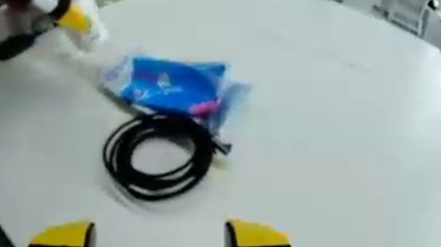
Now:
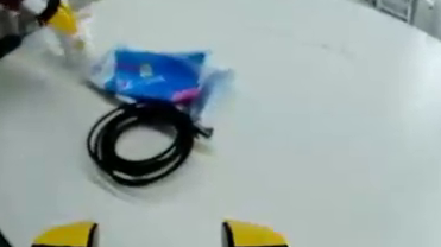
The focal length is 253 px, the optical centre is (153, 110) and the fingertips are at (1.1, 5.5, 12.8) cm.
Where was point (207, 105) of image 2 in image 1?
[225, 120]
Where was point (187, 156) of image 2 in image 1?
[205, 173]
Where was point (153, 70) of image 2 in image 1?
[171, 80]
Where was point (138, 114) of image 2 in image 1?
[155, 126]
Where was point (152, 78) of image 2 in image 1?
[170, 89]
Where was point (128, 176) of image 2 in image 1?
[145, 190]
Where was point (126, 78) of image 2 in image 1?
[143, 87]
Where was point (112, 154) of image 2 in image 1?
[128, 167]
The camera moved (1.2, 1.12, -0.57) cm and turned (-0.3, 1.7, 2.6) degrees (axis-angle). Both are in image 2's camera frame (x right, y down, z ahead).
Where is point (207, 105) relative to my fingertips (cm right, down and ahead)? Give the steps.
Same point in image 1: (225, 120)
Lens distortion: too large to triangulate
Depth ≈ 27.8 cm
Right of the camera = (x - centre x) · depth / focal length = (207 - 153) · 27.8 / 253 = 5.9 cm
Down from the camera = (y - centre y) · depth / focal length = (105 - 110) · 27.8 / 253 = -0.5 cm
Offset = (right, down, depth) - fingertips = (5.9, -0.5, 27.8) - (1.1, 5.5, 12.8) = (4.8, -6.0, 15.0) cm
Is that point where the fingertips would close? no
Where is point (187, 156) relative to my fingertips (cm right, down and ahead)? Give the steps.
Same point in image 1: (205, 173)
Lens distortion: too large to triangulate
Depth ≈ 23.5 cm
Right of the camera ≈ 3.3 cm
Down from the camera ≈ 4.4 cm
Offset = (right, down, depth) - fingertips = (3.3, 4.4, 23.5) - (1.1, 5.5, 12.8) = (2.2, -1.1, 10.7) cm
Is that point where the fingertips would close? no
